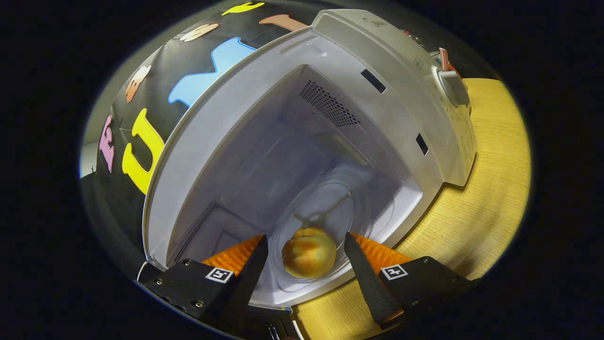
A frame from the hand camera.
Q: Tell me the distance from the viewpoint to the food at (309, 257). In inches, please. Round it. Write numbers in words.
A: Five inches
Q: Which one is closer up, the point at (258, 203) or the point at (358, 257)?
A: The point at (358, 257)
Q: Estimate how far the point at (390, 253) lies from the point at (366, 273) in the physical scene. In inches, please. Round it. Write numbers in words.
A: One inch
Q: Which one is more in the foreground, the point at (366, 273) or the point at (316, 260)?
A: The point at (366, 273)
